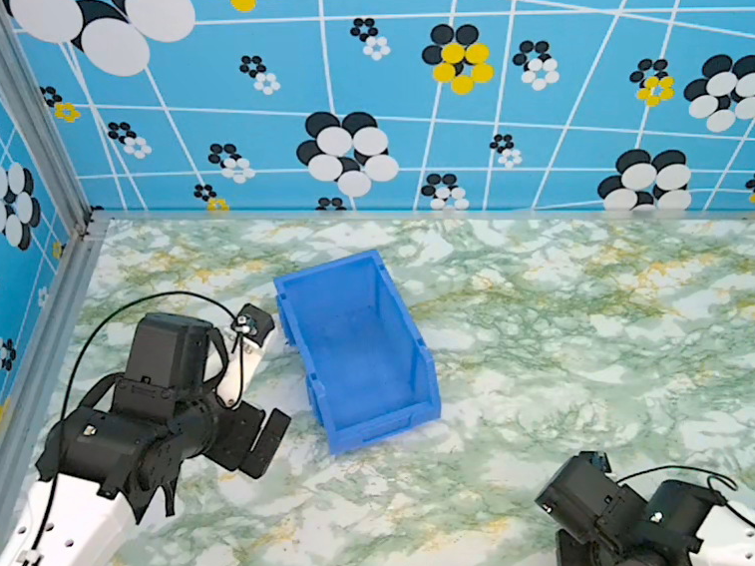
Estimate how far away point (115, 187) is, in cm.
122.5
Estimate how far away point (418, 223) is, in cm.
122.3
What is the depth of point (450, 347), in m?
1.060
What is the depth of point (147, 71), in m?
1.061
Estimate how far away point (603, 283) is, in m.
1.135
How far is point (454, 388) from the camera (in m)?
1.020
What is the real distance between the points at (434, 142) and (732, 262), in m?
0.511
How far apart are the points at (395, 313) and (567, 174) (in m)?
0.434
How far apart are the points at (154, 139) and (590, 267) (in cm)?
71.6
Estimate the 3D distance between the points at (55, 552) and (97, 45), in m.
0.767
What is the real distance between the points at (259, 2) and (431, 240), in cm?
44.8
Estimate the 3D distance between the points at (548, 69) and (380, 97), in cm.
24.7
